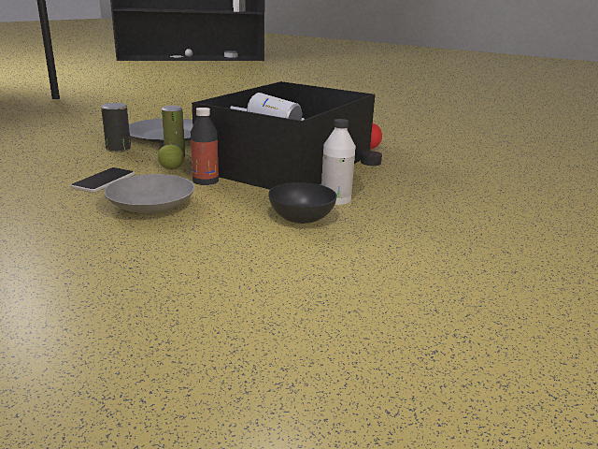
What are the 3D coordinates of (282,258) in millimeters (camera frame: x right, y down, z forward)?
(-28, 59, 912)

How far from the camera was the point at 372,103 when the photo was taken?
4.684ft

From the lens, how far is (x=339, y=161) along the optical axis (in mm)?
1107

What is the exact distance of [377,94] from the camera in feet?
7.713

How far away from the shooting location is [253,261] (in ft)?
2.949

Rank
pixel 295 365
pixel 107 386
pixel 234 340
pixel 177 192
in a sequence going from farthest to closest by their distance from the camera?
pixel 177 192 > pixel 234 340 > pixel 295 365 > pixel 107 386

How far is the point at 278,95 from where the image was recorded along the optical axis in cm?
156.1

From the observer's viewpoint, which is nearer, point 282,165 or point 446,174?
point 282,165

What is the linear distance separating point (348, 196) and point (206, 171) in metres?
0.332

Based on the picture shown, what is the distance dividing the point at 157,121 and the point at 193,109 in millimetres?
491

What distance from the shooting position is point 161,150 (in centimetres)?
129.5

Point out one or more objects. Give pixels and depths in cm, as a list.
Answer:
- phone (102,180): 121.0 cm
- bottle (339,162): 110.8 cm
- bowl (149,193): 115.0 cm

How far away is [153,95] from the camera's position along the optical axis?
215.2cm

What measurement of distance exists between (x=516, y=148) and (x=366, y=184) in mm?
629

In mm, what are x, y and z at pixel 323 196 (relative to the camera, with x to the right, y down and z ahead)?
(52, -58, 1102)

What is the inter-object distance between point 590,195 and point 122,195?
3.533 feet

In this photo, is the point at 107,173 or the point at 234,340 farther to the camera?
the point at 107,173

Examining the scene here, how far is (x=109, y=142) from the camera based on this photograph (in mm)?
1422
